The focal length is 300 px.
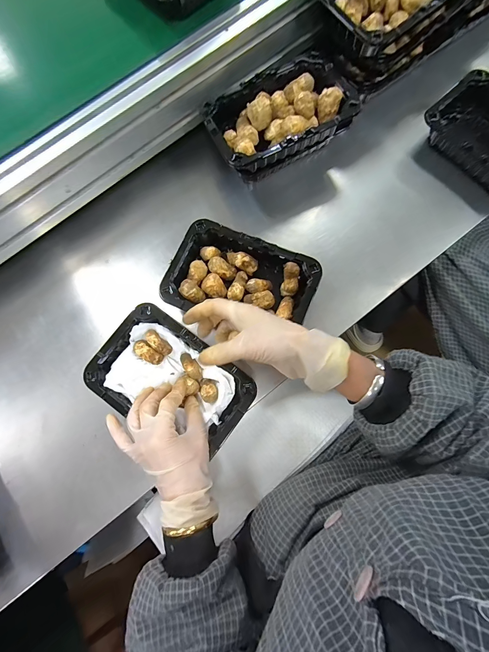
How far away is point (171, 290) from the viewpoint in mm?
389

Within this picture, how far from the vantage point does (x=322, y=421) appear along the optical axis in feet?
1.363

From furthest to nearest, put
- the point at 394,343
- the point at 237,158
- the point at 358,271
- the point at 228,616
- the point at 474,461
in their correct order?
1. the point at 394,343
2. the point at 358,271
3. the point at 237,158
4. the point at 228,616
5. the point at 474,461

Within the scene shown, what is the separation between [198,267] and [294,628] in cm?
36.4

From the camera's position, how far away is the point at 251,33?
1.298ft

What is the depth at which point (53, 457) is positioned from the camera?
15.27 inches

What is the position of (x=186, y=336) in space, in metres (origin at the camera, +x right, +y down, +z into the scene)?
(-0.072, 0.013, 0.370)

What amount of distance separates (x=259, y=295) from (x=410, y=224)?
253mm

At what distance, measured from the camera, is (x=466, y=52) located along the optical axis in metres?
0.506

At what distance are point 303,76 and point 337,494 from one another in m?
0.536

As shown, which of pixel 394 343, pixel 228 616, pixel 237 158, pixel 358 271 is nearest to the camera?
pixel 228 616

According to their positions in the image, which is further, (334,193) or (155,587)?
(334,193)

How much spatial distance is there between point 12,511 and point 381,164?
0.705 meters

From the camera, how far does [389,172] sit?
452mm

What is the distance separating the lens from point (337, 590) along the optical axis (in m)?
0.204

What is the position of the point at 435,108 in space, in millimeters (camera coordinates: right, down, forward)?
(270, -308, 423)

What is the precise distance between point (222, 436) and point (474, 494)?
0.235 meters

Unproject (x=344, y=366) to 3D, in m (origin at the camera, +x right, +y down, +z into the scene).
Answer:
(0.093, 0.037, 0.276)

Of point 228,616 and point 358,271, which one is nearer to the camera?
point 228,616

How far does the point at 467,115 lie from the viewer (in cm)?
46.7

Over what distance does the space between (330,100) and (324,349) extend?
13.08 inches

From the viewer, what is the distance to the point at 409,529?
178 mm
